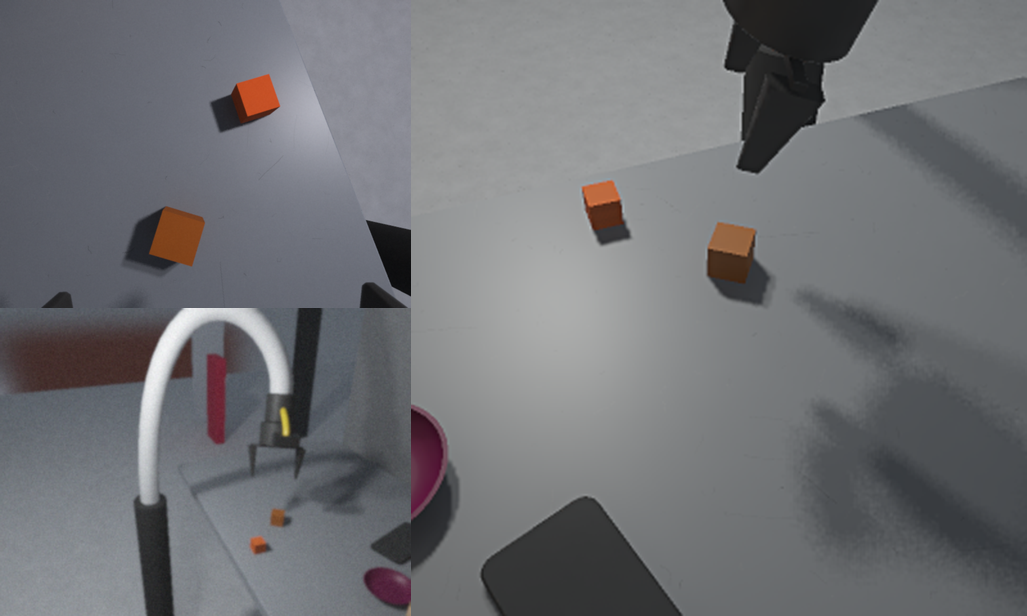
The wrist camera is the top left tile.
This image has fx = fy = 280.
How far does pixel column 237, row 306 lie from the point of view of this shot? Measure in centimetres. ~22.2cm
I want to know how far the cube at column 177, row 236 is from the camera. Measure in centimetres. ~19.4cm
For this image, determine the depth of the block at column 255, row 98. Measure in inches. ~8.3in
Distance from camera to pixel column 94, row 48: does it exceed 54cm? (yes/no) no
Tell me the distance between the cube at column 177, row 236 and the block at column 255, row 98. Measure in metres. ~0.116m
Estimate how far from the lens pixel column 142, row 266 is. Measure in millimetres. ~220mm
